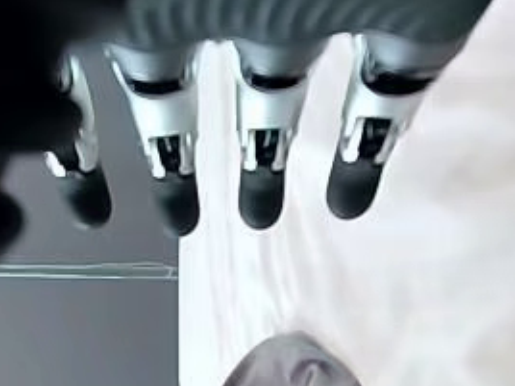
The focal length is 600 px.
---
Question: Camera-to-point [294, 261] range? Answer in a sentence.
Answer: That's 18.8 inches.

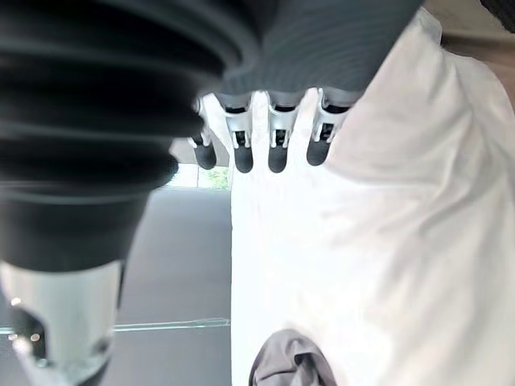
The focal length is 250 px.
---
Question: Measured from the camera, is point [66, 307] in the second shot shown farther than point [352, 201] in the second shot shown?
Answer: No

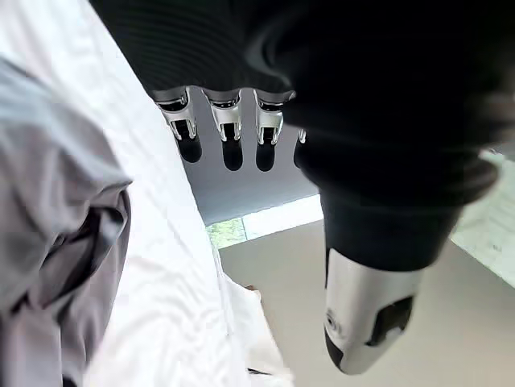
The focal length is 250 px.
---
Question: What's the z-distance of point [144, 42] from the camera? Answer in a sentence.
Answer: It's 2.8 inches away.

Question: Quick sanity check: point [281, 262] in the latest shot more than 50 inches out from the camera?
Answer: Yes

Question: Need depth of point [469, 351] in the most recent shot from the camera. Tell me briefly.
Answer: Somewhere near 44.7 inches.

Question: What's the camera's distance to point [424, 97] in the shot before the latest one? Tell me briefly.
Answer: Looks like 11.3 inches.

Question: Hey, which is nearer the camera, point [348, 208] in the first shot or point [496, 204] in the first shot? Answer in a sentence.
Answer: The nearer one is point [348, 208] in the first shot.

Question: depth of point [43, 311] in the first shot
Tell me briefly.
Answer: Somewhere near 49.5 inches.

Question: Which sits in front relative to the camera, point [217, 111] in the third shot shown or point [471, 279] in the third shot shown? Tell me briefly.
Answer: point [217, 111] in the third shot shown

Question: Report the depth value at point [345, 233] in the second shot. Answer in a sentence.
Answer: That's 12.5 inches.

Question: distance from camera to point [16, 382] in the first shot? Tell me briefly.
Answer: Estimated at 48.1 inches.

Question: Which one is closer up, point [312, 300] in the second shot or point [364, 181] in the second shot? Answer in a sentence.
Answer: That's point [364, 181] in the second shot.

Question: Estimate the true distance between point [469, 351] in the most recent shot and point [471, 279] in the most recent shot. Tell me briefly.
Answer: ~17.8 inches

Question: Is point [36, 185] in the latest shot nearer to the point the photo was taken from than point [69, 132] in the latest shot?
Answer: Yes

